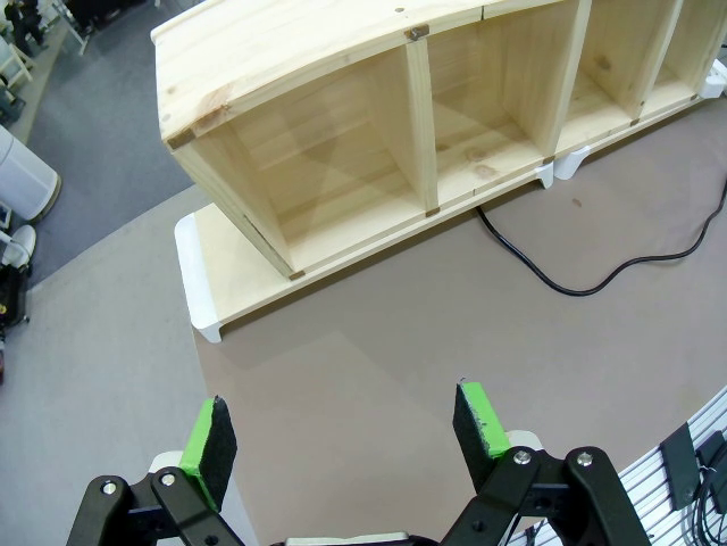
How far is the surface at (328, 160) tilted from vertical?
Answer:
roughly 87°
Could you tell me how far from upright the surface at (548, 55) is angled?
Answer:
roughly 1°
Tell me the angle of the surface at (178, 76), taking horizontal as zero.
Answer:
roughly 1°
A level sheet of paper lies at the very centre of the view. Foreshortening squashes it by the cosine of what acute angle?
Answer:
roughly 25°
